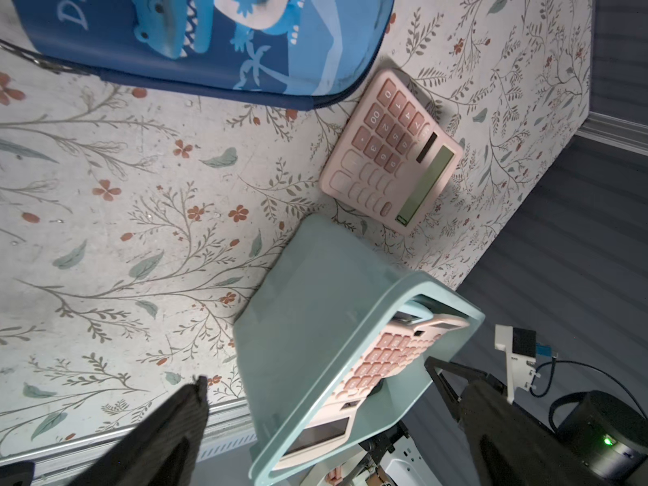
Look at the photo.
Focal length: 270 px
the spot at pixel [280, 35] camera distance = 16.0 cm
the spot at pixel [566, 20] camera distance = 36.2 cm
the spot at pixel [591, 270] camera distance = 60.3 cm
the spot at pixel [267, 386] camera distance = 24.0 cm
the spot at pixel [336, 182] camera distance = 27.1 cm
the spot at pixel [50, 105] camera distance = 15.1 cm
